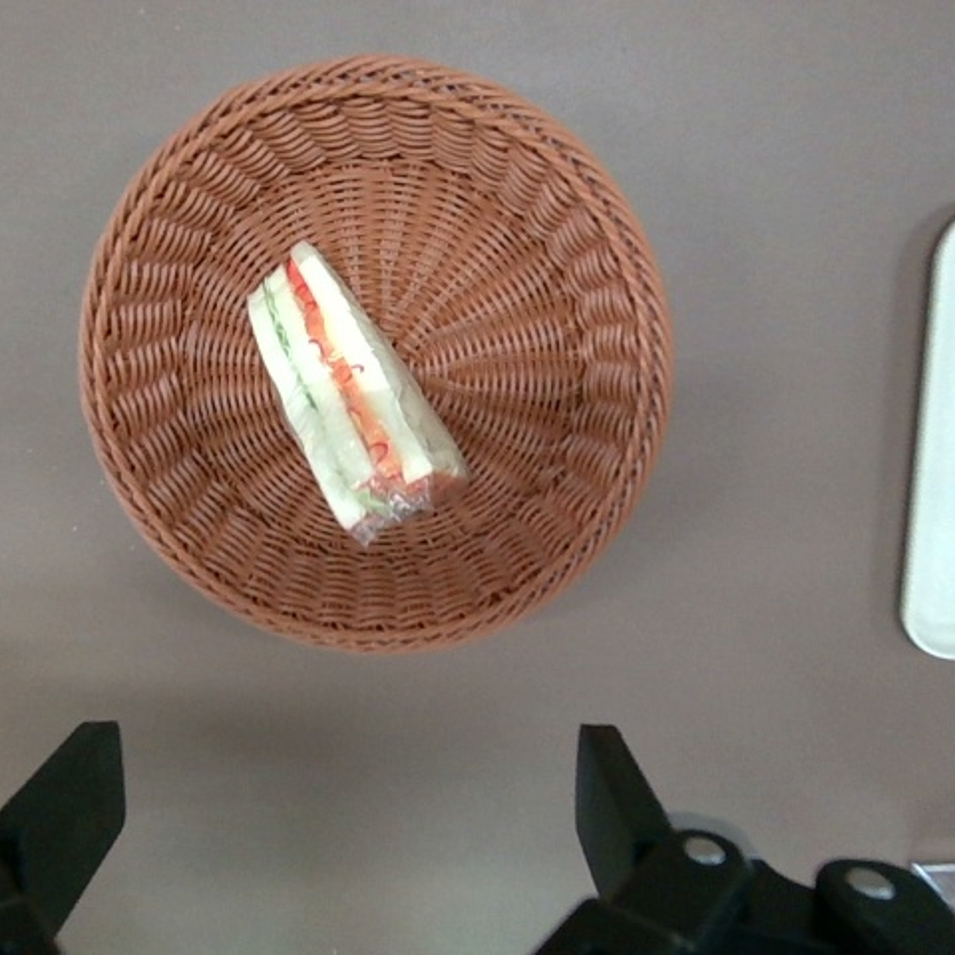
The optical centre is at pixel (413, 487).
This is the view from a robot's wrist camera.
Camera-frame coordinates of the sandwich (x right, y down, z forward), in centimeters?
(-2.7, -4.3, 33.8)

